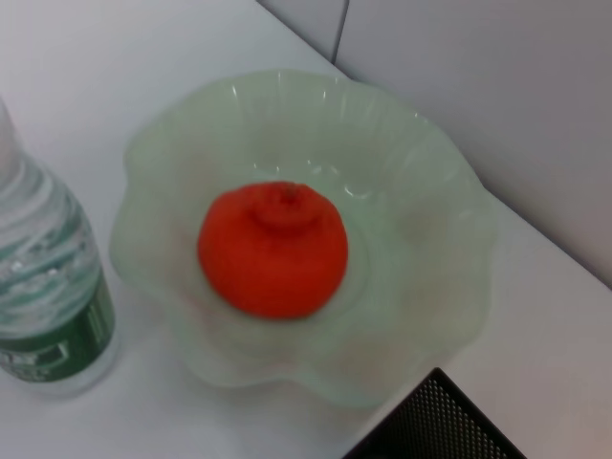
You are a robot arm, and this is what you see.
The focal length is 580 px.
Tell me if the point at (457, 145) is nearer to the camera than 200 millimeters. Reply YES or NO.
NO.
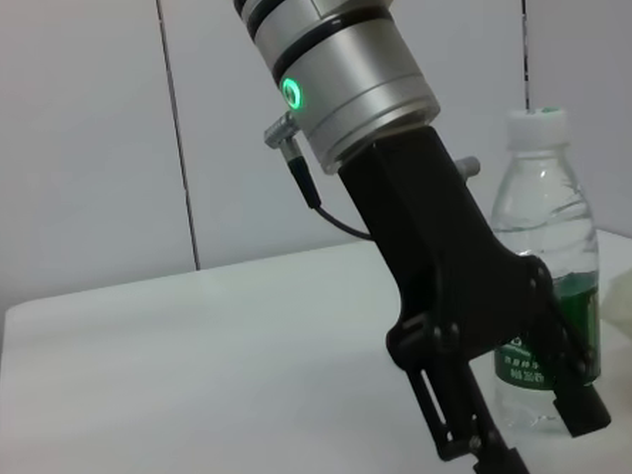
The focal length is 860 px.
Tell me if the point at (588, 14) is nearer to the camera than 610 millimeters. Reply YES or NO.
NO.
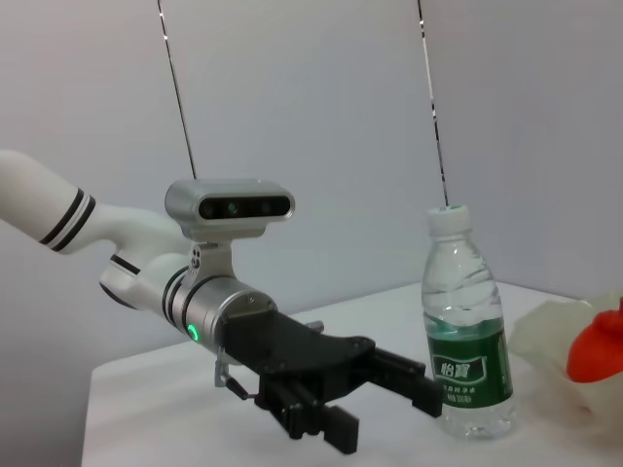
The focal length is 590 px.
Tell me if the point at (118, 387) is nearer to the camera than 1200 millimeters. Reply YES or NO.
YES.
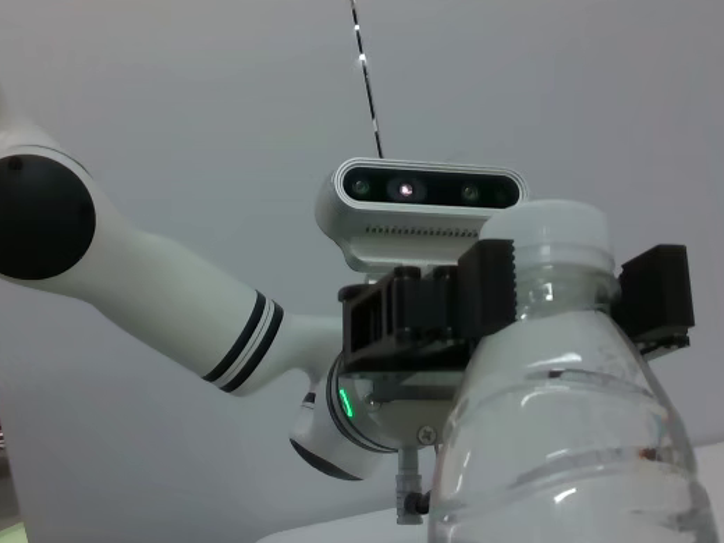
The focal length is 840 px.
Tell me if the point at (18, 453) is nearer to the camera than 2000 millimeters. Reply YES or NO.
YES.
